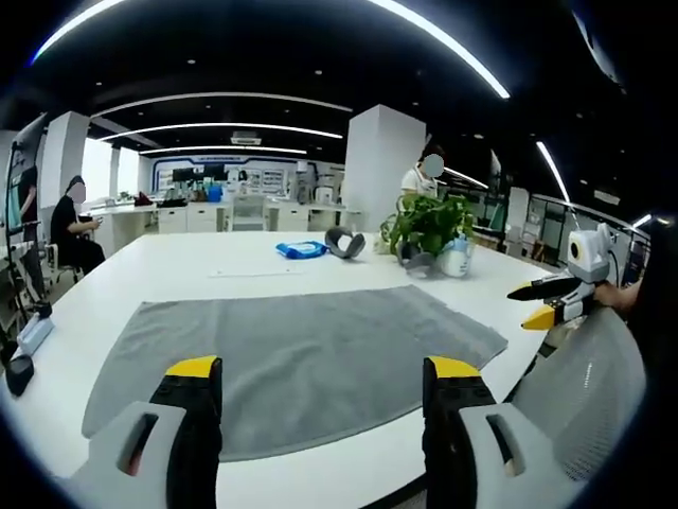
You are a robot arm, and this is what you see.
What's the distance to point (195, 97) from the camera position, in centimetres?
approx. 272.3 cm
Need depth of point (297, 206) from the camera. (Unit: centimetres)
approx. 288.3 cm
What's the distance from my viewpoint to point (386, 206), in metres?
approx. 3.424 m
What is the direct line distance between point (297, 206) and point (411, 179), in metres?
approx. 1.640 m
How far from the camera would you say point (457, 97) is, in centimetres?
approx. 226.9 cm
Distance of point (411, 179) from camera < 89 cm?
no
